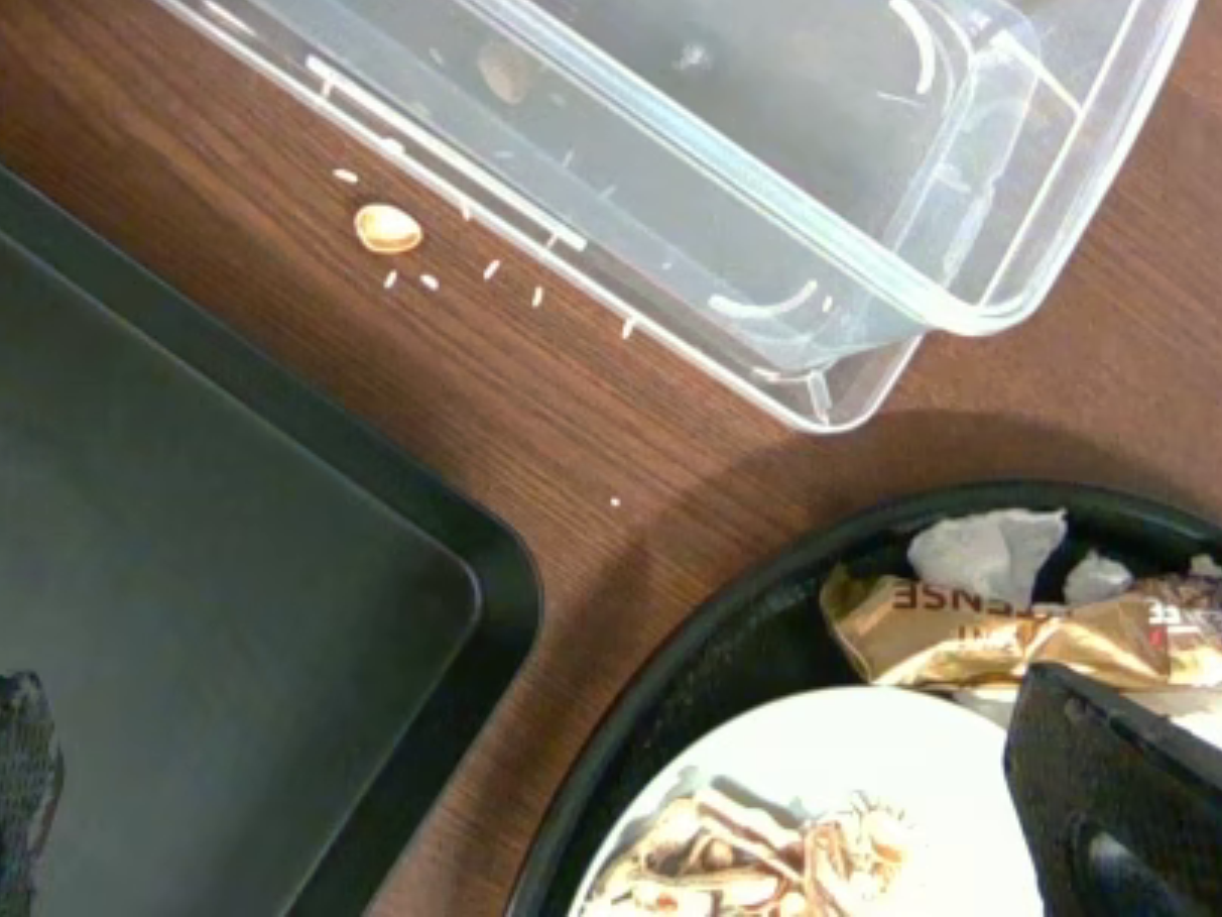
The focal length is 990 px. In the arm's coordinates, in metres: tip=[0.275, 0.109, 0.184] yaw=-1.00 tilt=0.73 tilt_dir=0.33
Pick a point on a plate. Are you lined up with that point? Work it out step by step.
Plate: at (890, 746)
Where the gripper would land, going straight down: (394, 654)
Gap right in the image ≈ 0.143 m
Gap up in the image ≈ -0.025 m
Image right, in the arm's axes = (cos(yaw), sin(yaw)) = (cos(-1.00), sin(-1.00)) = (0.540, -0.841)
Image up, in the arm's axes = (-sin(yaw), cos(yaw)) = (0.841, 0.540)
Move = gap right × image right + gap up × image up = 0.143 × (0.540, -0.841) + (-0.025) × (0.841, 0.540) = (0.056, -0.134) m
Target = tip + move = (0.275, 0.109) + (0.056, -0.134) = (0.331, -0.025) m
Length of the move = √(0.056² + (-0.134)²) = 0.145 m
Lined up (within 0.02 m)? 0.145 ≥ 0.02, so no
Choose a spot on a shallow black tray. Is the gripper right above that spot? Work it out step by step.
Shallow black tray: at (751, 655)
Where the gripper would land, going straight down: (394, 654)
Gap right in the image ≈ 0.108 m
Gap up in the image ≈ 0.000 m
Image right, in the arm's axes = (cos(yaw), sin(yaw)) = (cos(-1.00), sin(-1.00)) = (0.540, -0.841)
Image up, in the arm's axes = (-sin(yaw), cos(yaw)) = (0.841, 0.540)
Move = gap right × image right + gap up × image up = 0.108 × (0.540, -0.841) + 0.000 × (0.841, 0.540) = (0.058, -0.091) m
Target = tip + move = (0.275, 0.109) + (0.058, -0.091) = (0.333, 0.018) m
Length of the move = √(0.058² + (-0.091)²) = 0.108 m
Lined up (within 0.02 m)? 0.108 ≥ 0.02, so no
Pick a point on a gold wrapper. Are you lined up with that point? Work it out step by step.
Gold wrapper: at (939, 640)
Where the gripper would land, going straight down: (394, 654)
Gap right in the image ≈ 0.147 m
Gap up in the image ≈ 0.005 m
Image right, in the arm's axes = (cos(yaw), sin(yaw)) = (cos(-1.00), sin(-1.00)) = (0.540, -0.841)
Image up, in the arm's axes = (-sin(yaw), cos(yaw)) = (0.841, 0.540)
Move = gap right × image right + gap up × image up = 0.147 × (0.540, -0.841) + 0.005 × (0.841, 0.540) = (0.084, -0.121) m
Target = tip + move = (0.275, 0.109) + (0.084, -0.121) = (0.359, -0.012) m
Length of the move = √(0.084² + (-0.121)²) = 0.147 m
Lined up (within 0.02 m)? 0.147 ≥ 0.02, so no
